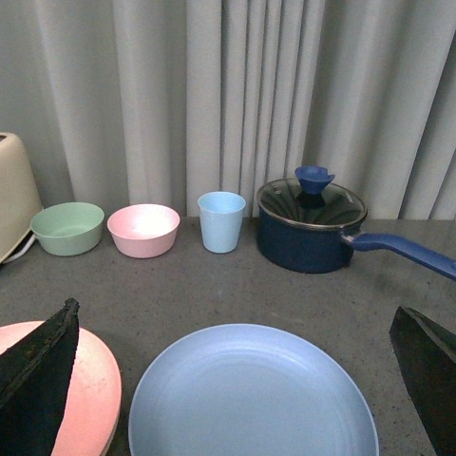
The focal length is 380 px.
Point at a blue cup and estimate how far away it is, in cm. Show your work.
Position in the image: (220, 208)
Edges: (211, 251), (224, 192)
Size in the image = √((224 - 211)² + (251 - 192)²) = 60 px
Physical size ≈ 10.1 cm
Depth = focal length · physical size / size in the image = 380 · 10.1 / 60 = 64.0 cm
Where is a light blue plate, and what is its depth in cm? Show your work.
Position in the image: (245, 389)
Edges: (136, 389), (358, 389)
Size in the image = 358 - 136 = 222 px
Physical size ≈ 21.4 cm
Depth = focal length · physical size / size in the image = 380 · 21.4 / 222 = 36.6 cm
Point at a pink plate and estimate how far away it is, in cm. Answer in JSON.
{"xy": [87, 427], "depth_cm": 34.8}
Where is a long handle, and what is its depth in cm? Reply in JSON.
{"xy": [446, 266], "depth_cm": 43.2}
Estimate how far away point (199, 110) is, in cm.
61.4
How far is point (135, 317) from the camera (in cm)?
49.3
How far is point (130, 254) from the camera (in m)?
0.602
